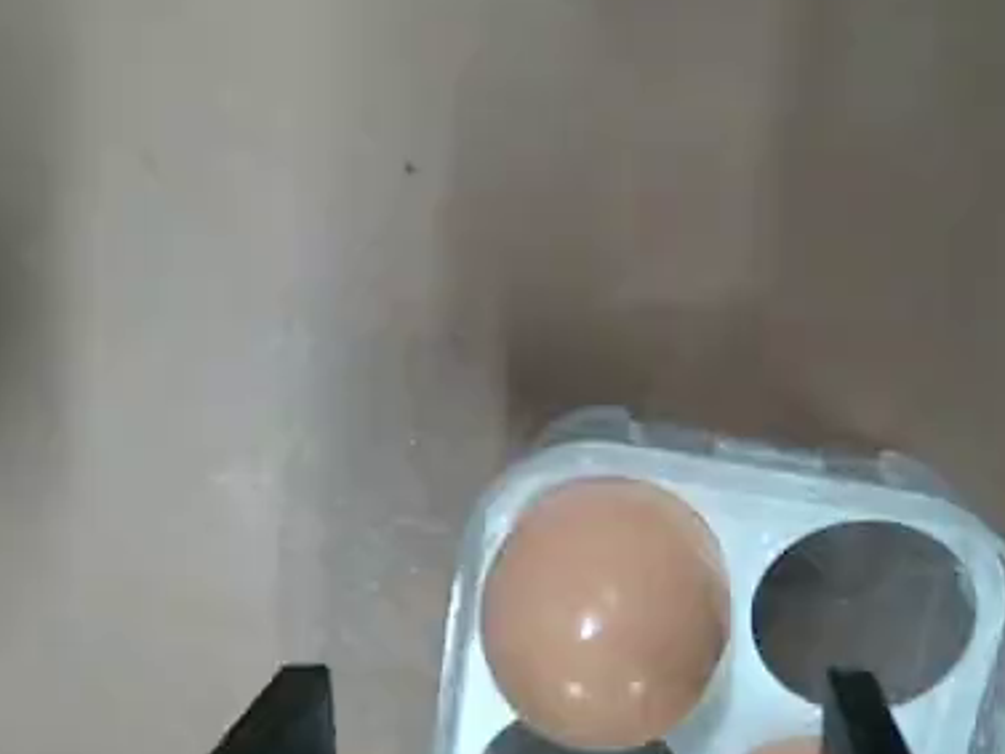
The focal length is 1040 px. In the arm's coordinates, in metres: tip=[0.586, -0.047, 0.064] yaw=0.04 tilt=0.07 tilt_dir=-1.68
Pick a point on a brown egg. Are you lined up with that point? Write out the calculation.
Brown egg: pixel (609, 590)
Where the gripper would land: (588, 683)
Gap right in the image ≈ 0.004 m
Gap up in the image ≈ 0.015 m
Image right, in the arm's axes = (cos(yaw), sin(yaw)) = (cos(0.04), sin(0.04)) = (0.999, 0.040)
Image up, in the arm's axes = (-sin(yaw), cos(yaw)) = (-0.040, 0.999)
Move = gap right × image right + gap up × image up = 0.004 × (0.999, 0.040) + 0.015 × (-0.040, 0.999) = (0.003, 0.015) m
New position = tip + move = (0.586, -0.047) + (0.003, 0.015) = (0.589, -0.032) m
Length of the move = √(0.003² + 0.015²) = 0.015 m
Lined up (within 0.02 m)? 0.015 < 0.02, so yes
